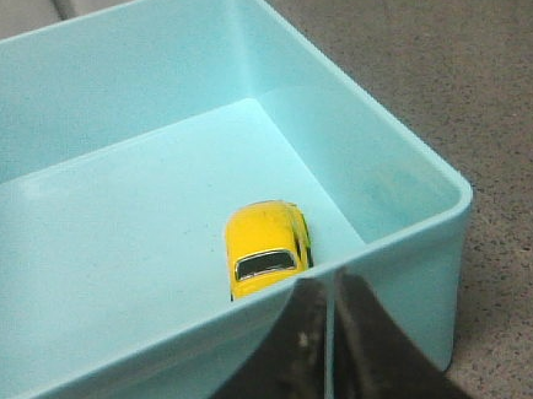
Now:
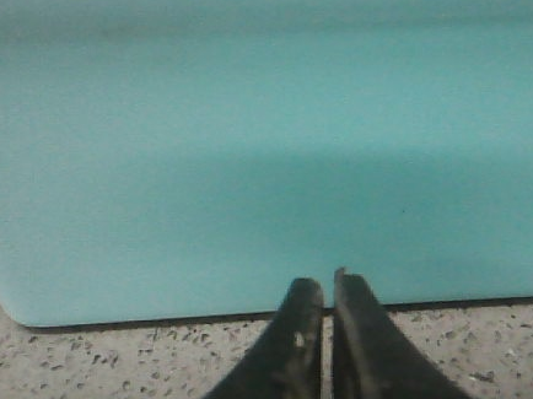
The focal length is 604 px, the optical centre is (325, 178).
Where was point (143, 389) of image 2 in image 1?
out of view
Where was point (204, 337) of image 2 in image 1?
out of view
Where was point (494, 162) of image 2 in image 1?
out of view
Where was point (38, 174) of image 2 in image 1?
out of view
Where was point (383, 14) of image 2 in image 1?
[123, 384]
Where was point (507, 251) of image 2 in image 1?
out of view
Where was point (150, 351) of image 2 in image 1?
out of view
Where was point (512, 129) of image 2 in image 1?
hidden
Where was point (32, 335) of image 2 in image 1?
out of view
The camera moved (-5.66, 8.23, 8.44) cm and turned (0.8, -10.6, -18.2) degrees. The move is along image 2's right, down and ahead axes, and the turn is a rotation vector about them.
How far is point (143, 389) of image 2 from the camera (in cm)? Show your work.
Match in image 1: out of view, so can't triangulate
Estimated depth: about 16.2 cm
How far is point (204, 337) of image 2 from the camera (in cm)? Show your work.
Match in image 1: out of view, so can't triangulate
Estimated depth: about 17.6 cm
